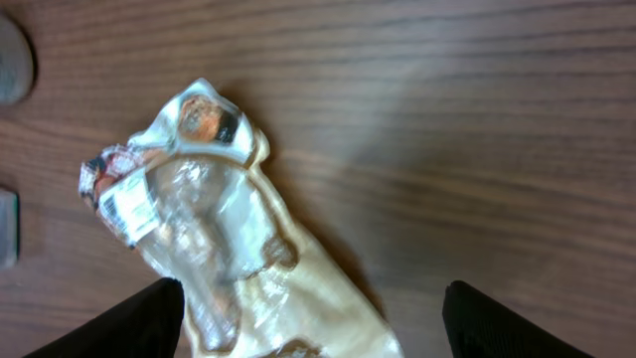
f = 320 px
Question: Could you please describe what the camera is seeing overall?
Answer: A crinkled, shiny packet, mostly pale with some darker printed areas, lies on a brown wooden surface. Two dark gripper fingers show at the bottom of the view, and parts of two greyish objects are cut off at the left edge. The picture is rather blurry.

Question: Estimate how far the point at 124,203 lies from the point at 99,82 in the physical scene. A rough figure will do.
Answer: 4 inches

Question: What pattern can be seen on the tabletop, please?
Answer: Streaky wood grain

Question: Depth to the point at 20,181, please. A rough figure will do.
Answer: 11 inches

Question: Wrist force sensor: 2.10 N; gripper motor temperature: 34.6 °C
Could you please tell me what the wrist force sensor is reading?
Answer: The wrist force sensor is reading 2.10 N.

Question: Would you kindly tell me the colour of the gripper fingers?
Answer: Black

